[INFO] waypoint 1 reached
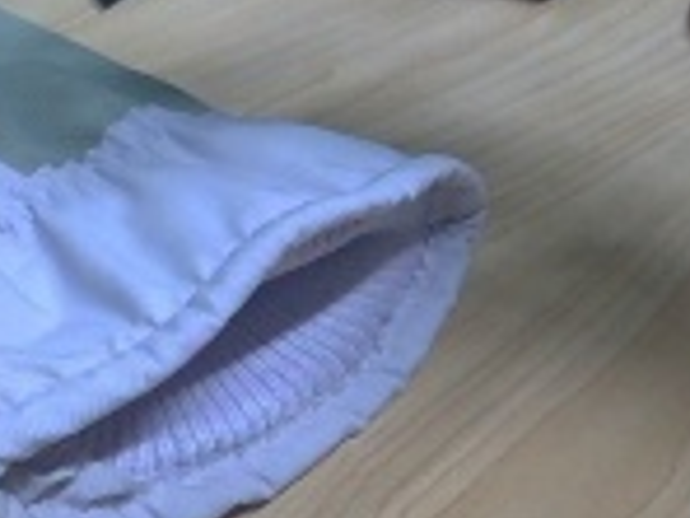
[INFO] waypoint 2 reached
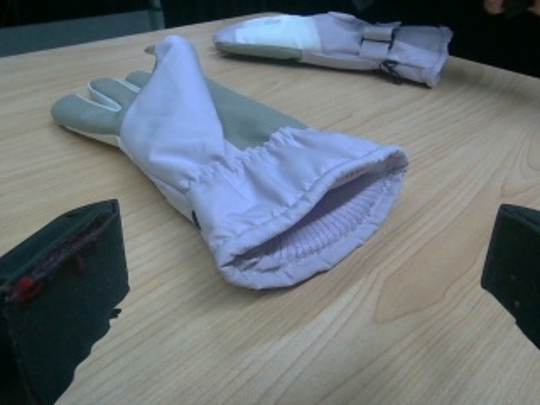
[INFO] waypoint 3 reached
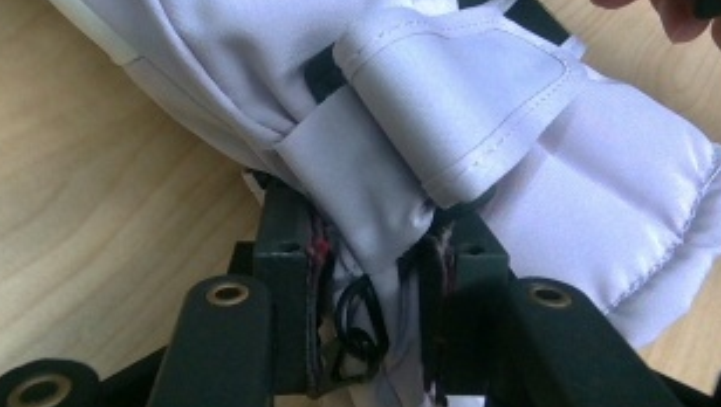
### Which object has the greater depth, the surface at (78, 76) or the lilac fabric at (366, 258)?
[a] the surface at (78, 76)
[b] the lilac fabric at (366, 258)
[a]

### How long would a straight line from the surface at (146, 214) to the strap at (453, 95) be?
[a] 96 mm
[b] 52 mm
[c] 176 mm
[a]

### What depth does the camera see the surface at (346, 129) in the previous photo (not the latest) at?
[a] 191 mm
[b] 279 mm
[b]

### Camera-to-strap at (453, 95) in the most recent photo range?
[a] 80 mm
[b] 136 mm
[a]

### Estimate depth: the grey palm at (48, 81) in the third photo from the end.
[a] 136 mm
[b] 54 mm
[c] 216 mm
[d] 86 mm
[c]

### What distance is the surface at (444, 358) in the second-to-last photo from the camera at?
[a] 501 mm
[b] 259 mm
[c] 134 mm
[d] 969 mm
[c]

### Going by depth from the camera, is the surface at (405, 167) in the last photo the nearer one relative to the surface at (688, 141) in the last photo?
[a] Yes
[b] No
[a]

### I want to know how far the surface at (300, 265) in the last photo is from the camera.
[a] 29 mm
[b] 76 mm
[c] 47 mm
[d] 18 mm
[b]

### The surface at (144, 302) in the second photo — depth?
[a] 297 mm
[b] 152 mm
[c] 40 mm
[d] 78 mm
[b]

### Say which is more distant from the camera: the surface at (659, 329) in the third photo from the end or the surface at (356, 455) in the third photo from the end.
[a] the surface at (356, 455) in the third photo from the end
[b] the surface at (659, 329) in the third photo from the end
[b]

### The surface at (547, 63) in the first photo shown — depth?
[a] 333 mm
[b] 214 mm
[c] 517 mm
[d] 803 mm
[a]

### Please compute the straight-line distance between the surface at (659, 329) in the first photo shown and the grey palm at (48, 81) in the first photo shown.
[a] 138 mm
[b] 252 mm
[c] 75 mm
[a]

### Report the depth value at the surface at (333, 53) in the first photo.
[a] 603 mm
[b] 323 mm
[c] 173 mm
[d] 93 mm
[b]

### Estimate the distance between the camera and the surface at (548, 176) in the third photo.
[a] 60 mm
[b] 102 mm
[b]

